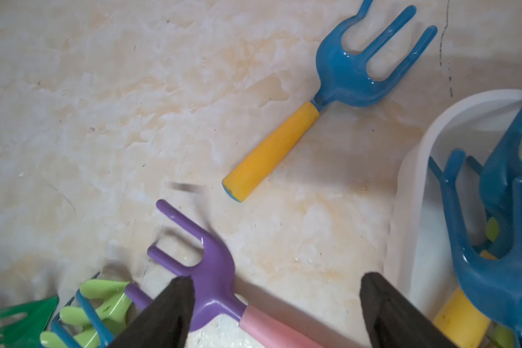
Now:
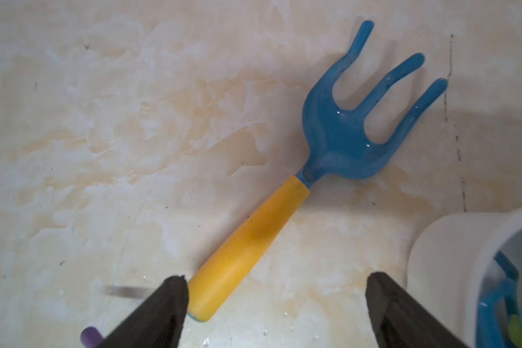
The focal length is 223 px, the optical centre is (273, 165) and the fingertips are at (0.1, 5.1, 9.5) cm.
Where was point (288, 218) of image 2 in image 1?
[302, 134]
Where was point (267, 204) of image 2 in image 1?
[286, 123]
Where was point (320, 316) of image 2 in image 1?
[324, 214]
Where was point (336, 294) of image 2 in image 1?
[338, 199]
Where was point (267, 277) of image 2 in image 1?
[284, 182]
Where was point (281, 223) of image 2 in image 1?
[297, 137]
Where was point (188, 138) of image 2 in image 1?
[232, 81]
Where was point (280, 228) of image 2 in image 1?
[296, 141]
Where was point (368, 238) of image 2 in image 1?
[366, 157]
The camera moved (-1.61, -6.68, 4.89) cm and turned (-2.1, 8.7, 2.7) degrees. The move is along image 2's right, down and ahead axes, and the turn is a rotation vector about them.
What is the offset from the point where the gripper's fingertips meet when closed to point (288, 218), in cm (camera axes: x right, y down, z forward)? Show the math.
Match in image 1: (302, 134)
Lens distortion: small
Without the rotation = (302, 134) rotated by (2.1, -8.7, -2.7) degrees = (266, 125)
Disparity in y = 125 - 218 = -93 px
Pixels from centre = 125 - 165 = -40 px
Depth = (focal length * move down - pixels from centre * move ahead) / disparity = (223 * (-6.68) - (-40) * 4.89) / (-93) = (-1489.64 - (-195.6)) / (-93) = -1294.04 / (-93) = 13.9 cm
Right of the camera ~ 0.9 cm
Down from the camera ~ 3.1 cm
Offset = (right, down, depth) - fingertips = (0.9, 3.1, 13.9) - (0.1, 5.1, 9.5) = (0.8, -2.0, 4.4) cm
Between the fingers? no
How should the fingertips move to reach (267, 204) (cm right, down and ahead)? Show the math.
Match in image 1: (286, 123)
Lens distortion: small
Without the rotation = (286, 123) rotated by (2.1, -8.7, -2.7) degrees = (250, 115)
Disparity in y = 115 - 204 = -89 px
Pixels from centre = 115 - 165 = -50 px
Depth = (focal length * move down - pixels from centre * move ahead) / disparity = (223 * (-6.68) - (-50) * 4.89) / (-89) = (-1489.64 - (-244.5)) / (-89) = -1245.14 / (-89) = 14.0 cm
Right of the camera ~ -0.4 cm
Down from the camera ~ 2.3 cm
Offset = (right, down, depth) - fingertips = (-0.4, 2.3, 14.0) - (0.1, 5.1, 9.5) = (-0.5, -2.8, 4.5) cm
Between the fingers? no
